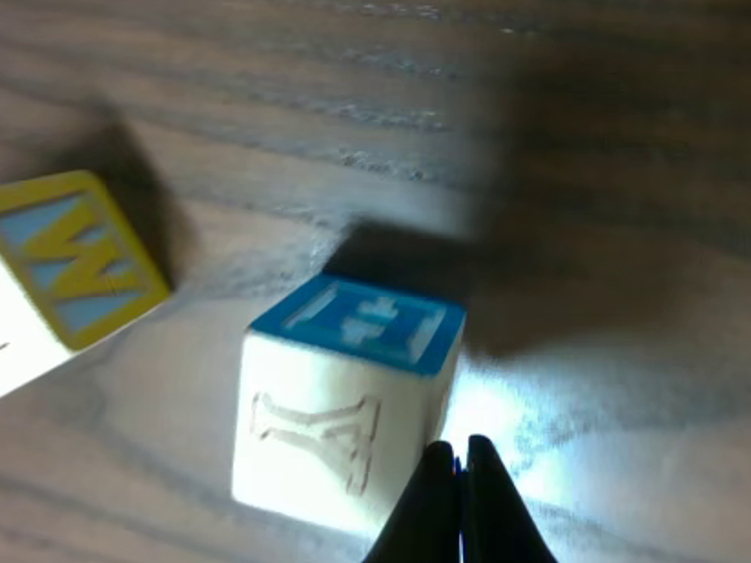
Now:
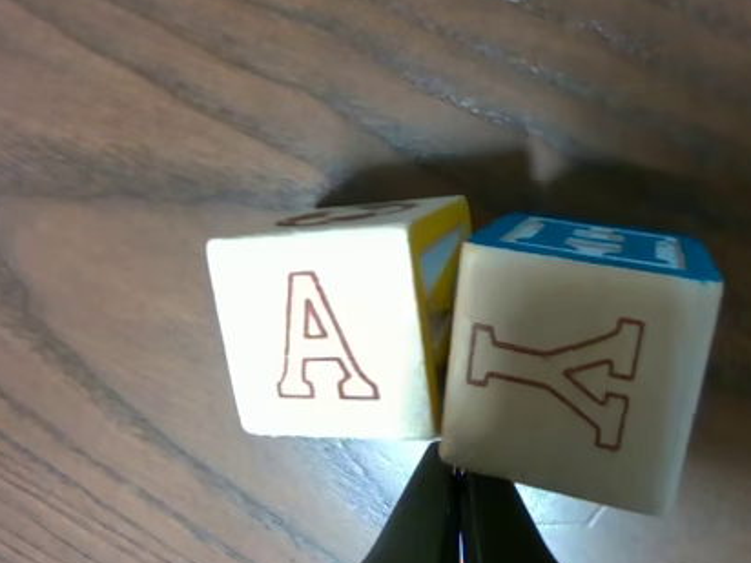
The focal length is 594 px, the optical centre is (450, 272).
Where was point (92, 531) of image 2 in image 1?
out of view
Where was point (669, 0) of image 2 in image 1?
out of view
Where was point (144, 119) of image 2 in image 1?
out of view
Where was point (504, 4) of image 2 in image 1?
[70, 13]
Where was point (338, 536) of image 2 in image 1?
[121, 499]
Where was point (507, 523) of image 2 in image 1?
on the gripper
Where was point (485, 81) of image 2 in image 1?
[81, 79]
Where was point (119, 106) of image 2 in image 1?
out of view
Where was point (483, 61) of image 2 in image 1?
[73, 63]
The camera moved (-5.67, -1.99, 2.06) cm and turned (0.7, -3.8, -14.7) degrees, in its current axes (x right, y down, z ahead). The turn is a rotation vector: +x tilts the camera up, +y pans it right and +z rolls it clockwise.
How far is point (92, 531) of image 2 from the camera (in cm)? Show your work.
In image 1: out of view, so can't triangulate
Depth ≈ 14.4 cm
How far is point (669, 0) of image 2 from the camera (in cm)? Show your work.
In image 1: out of view, so can't triangulate
Depth ≈ 8.5 cm
